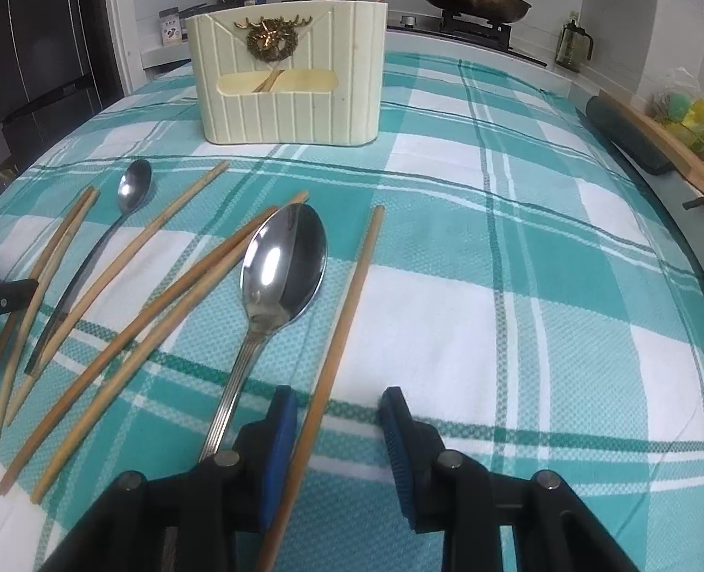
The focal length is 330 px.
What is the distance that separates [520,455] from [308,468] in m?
0.083

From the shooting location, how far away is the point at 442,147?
26.2cm

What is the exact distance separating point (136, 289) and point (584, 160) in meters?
0.439

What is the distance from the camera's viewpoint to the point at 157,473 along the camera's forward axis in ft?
0.307

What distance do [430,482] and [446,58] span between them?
0.692 m

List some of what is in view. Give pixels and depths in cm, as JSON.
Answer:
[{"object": "cream ribbed holder", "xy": [289, 80], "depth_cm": 21.1}, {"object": "teal plaid cloth", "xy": [531, 269], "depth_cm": 17.3}]

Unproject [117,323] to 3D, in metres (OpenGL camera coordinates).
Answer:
(-0.116, -0.017, -0.134)

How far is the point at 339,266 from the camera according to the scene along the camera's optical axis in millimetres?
166

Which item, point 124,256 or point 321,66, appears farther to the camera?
point 321,66

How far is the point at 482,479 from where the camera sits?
65 millimetres

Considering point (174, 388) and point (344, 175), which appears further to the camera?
point (344, 175)

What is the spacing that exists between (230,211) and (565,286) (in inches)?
8.13

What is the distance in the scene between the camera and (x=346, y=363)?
13.1cm

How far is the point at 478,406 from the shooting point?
12.0cm

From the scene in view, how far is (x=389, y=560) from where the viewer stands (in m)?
0.082

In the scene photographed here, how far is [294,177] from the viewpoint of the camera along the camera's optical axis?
0.218m

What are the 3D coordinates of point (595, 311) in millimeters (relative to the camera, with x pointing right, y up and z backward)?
(142, -12, -154)

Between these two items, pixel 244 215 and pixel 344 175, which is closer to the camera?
pixel 244 215
